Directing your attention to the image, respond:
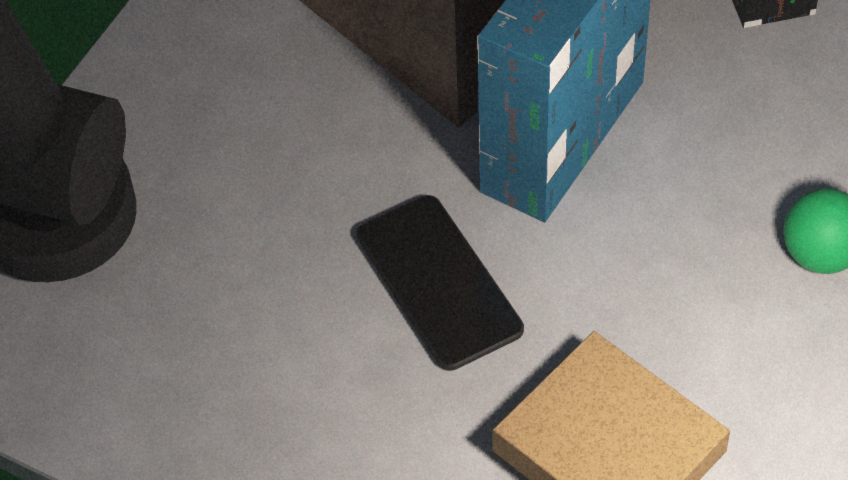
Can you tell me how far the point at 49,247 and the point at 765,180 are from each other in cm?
57.9

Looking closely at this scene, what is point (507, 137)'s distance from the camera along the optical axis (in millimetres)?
1602

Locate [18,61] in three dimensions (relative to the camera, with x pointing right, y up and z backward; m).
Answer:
(-0.284, 0.125, -1.446)

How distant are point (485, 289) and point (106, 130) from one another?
1.050ft

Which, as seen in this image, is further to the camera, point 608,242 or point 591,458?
point 608,242

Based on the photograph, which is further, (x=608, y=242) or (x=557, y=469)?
(x=608, y=242)

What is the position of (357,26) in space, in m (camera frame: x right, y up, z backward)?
(-0.057, 0.181, -1.752)

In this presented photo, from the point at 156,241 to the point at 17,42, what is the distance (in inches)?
10.84

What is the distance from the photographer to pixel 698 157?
5.571 ft

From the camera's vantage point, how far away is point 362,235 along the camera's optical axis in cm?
165.4

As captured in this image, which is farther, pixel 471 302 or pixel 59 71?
pixel 59 71

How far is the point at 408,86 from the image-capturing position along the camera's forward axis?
174.8cm

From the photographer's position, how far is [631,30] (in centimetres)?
164.7

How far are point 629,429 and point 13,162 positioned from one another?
1.640 ft

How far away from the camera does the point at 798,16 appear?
177.8cm

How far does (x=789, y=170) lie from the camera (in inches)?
66.44

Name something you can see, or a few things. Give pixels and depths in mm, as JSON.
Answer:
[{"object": "box", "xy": [608, 423], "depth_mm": 1520}]

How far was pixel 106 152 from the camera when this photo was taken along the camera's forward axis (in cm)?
160.5
